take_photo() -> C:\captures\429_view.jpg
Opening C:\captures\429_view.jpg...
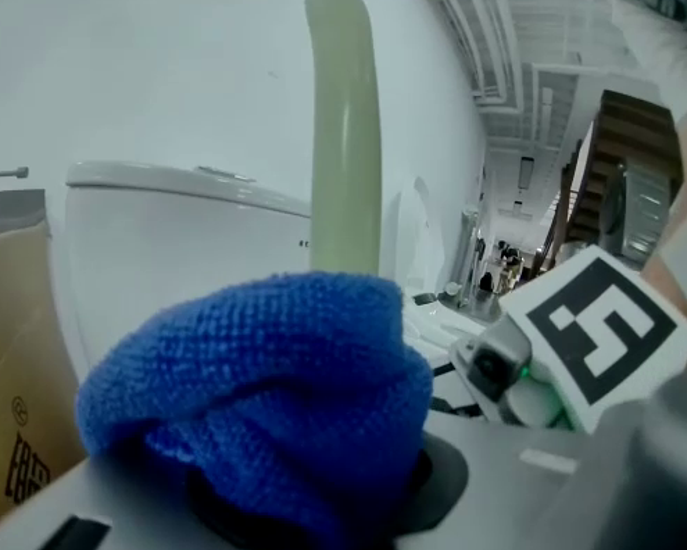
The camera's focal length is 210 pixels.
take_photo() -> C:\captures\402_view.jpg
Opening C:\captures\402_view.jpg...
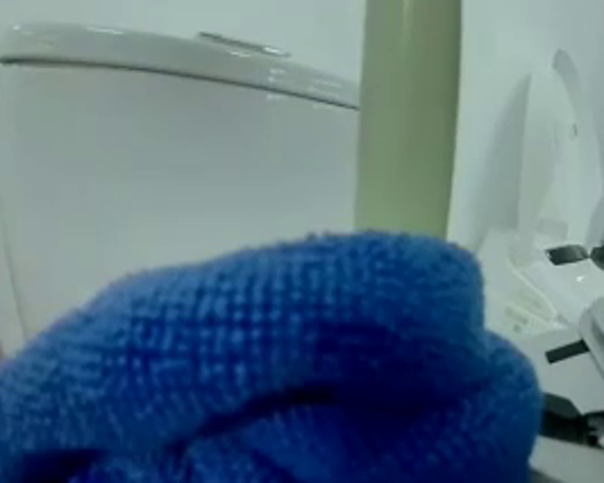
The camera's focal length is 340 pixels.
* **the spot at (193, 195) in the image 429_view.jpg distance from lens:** 18.7 centimeters
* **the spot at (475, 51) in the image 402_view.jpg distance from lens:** 63.9 centimeters
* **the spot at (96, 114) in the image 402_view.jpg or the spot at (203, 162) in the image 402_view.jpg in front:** the spot at (96, 114) in the image 402_view.jpg
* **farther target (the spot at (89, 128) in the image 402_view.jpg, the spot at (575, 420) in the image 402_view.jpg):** the spot at (89, 128) in the image 402_view.jpg
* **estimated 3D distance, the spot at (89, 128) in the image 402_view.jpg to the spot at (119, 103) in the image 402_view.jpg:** 2.6 centimeters
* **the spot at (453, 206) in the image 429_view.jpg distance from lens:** 172.3 centimeters
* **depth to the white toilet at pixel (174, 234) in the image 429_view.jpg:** 18.2 centimeters
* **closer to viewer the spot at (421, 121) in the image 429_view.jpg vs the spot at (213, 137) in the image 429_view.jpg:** the spot at (213, 137) in the image 429_view.jpg
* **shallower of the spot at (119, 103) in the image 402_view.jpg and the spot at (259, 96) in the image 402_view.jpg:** the spot at (119, 103) in the image 402_view.jpg
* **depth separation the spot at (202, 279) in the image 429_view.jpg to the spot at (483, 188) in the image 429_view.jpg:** 256.9 centimeters
